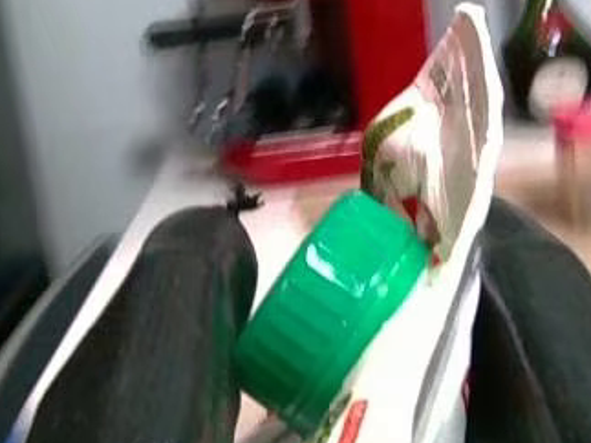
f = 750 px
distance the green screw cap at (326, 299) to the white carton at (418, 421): 0.016 meters
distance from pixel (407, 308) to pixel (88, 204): 0.816 meters
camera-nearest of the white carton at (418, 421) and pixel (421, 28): the white carton at (418, 421)
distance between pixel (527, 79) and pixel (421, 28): 0.188 meters
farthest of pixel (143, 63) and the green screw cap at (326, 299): pixel (143, 63)
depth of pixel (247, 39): 0.674 meters
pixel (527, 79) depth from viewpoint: 0.755 meters
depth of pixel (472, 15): 0.088 meters
